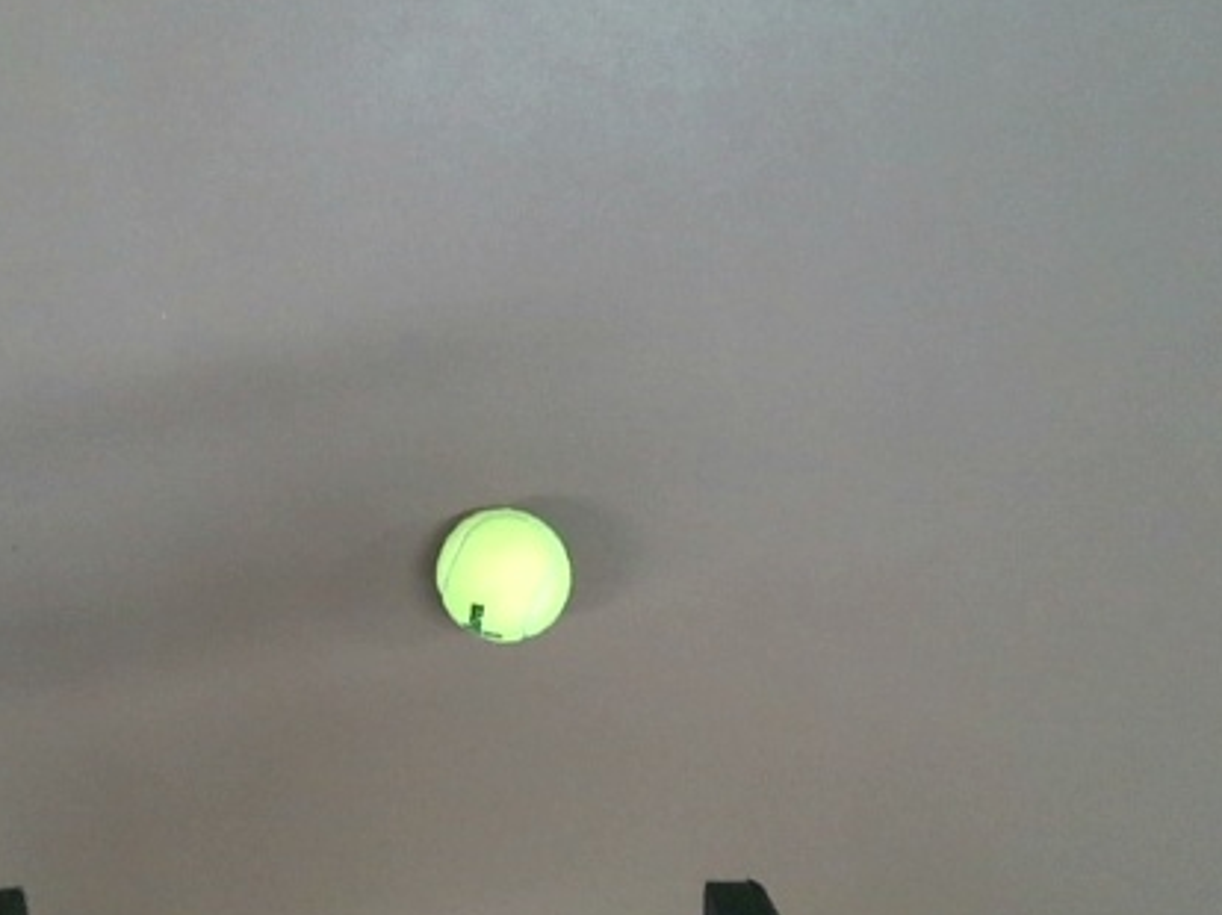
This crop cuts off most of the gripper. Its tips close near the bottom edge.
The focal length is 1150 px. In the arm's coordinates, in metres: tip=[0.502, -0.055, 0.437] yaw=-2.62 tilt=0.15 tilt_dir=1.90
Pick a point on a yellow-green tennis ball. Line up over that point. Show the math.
Yellow-green tennis ball: at (506, 574)
Going straight down, the gripper lands at: (437, 380)
Error right in the picture ≈ 0.033 m
Error up in the picture ≈ -0.085 m
Picture right, in the arm's axes = (cos(yaw), sin(yaw)) = (cos(-2.62), sin(-2.62)) = (-0.867, -0.498)
Picture up, in the arm's axes = (-sin(yaw), cos(yaw)) = (0.498, -0.867)
Move = error right · picture right + error up · picture up = 0.033 · (-0.867, -0.498) + (-0.085) · (0.498, -0.867) = (-0.071, 0.057) m
Goal = tip + move = (0.502, -0.055) + (-0.071, 0.057) = (0.431, 0.002) m
Length of the move = √((-0.071)² + 0.057²) = 0.091 m
Lined up before moving (within 0.02 m)? 0.091 ≥ 0.02, so no
